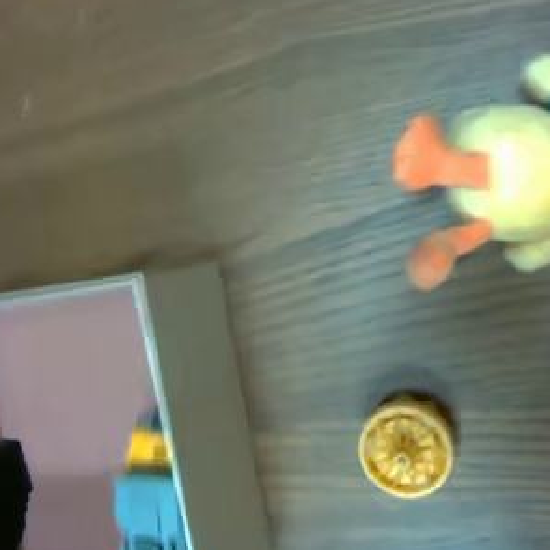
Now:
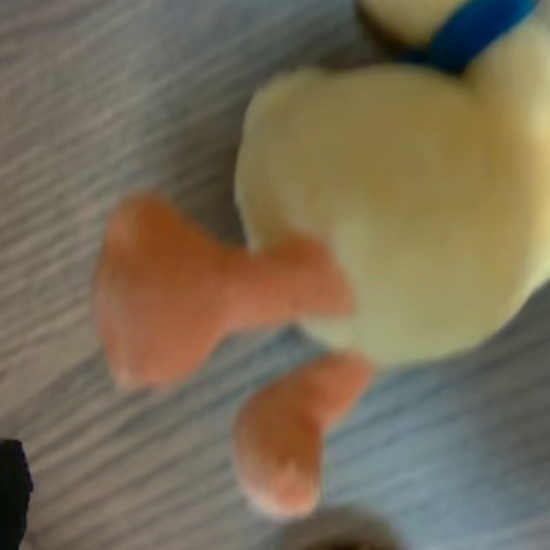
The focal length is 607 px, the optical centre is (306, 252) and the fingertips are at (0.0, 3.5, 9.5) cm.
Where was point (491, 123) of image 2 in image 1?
out of view
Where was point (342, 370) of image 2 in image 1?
[476, 227]
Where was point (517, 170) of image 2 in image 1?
out of view
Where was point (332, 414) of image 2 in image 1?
[464, 248]
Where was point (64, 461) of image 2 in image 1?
[276, 293]
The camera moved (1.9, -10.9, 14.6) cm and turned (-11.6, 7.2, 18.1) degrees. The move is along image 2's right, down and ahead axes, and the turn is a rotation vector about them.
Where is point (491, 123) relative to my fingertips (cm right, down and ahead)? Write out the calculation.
Match in image 1: out of view, so can't triangulate
Estimated depth ≈ 11.1 cm
Right of the camera = (x − centre x) × depth ÷ focal length = (491 − 306) × 11.1 ÷ 607 = 3.4 cm
Down from the camera = (y − centre y) × depth ÷ focal length = (123 − 252) × 11.1 ÷ 607 = -2.4 cm
Offset = (right, down, depth) − fingertips = (3.4, -2.4, 11.1) − (0.0, 3.5, 9.5) = (3.4, -5.9, 1.6) cm
Between the fingers? no
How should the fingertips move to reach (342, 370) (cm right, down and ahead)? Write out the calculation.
Match in image 1: (476, 227)
Lens distortion: small
With the camera's turn undone = (476, 227) rotated by (11.6, -7.2, -18.1) degrees = (366, 64)
Shift in y = 64 − 370 = -306 px
Pixels from centre = 64 − 252 = -188 px
Depth = (focal length × move down − pixels from centre × move ahead) ÷ shift = (607 × (-10.9) − (-188) × 14.6) ÷ (-306) = (-6616.3 − (-2744.8)) ÷ (-306) = -3871.5 ÷ (-306) = 12.7 cm
Right of the camera = (x − centre x) × depth ÷ focal length = (342 − 306) × 12.7 ÷ 607 = 0.8 cm
Down from the camera = (y − centre y) × depth ÷ focal length = (370 − 252) × 12.7 ÷ 607 = 2.5 cm
Offset = (right, down, depth) − fingertips = (0.8, 2.5, 12.7) − (0.0, 3.5, 9.5) = (0.8, -1.0, 3.2) cm
Between the fingers? no
